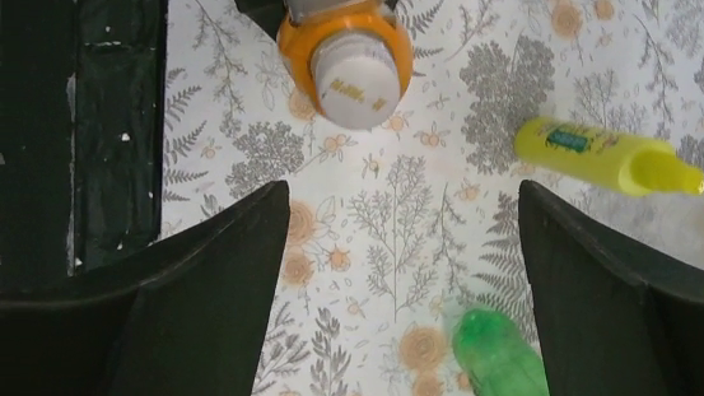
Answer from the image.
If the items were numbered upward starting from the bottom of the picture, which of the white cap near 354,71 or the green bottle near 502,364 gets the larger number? the white cap
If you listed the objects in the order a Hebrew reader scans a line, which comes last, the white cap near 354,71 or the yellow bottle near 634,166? the white cap
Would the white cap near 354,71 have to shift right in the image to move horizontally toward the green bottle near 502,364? yes
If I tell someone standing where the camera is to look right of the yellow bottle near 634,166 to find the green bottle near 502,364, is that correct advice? no
